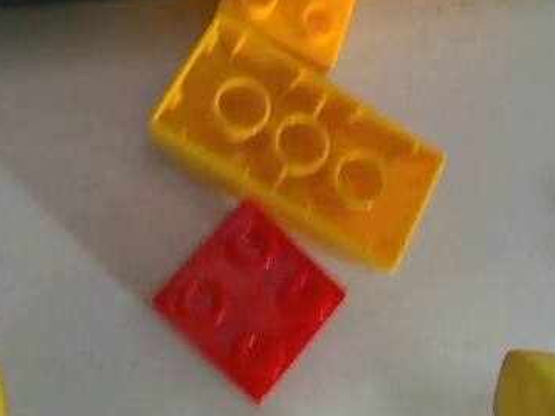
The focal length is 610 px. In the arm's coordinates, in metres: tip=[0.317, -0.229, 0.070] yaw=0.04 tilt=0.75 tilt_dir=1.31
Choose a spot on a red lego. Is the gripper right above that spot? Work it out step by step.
Red lego: at (247, 298)
Spot straight below the gripper: (208, 368)
Gap right in the picture: about 0.008 m
Gap up in the picture: about 0.014 m
Picture right, in the arm's axes = (cos(yaw), sin(yaw)) = (cos(0.04), sin(0.04)) = (0.999, 0.040)
Picture up, in the arm's axes = (-sin(yaw), cos(yaw)) = (-0.040, 0.999)
Move = gap right * picture right + gap up * picture up = 0.008 * (0.999, 0.040) + 0.014 * (-0.040, 0.999) = (0.007, 0.014) m
New position = tip + move = (0.317, -0.229) + (0.007, 0.014) = (0.324, -0.215) m
Length of the move = sqrt(0.007^2 + 0.014^2) = 0.016 m
Lined up (within 0.02 m)? 0.016 < 0.02, so yes
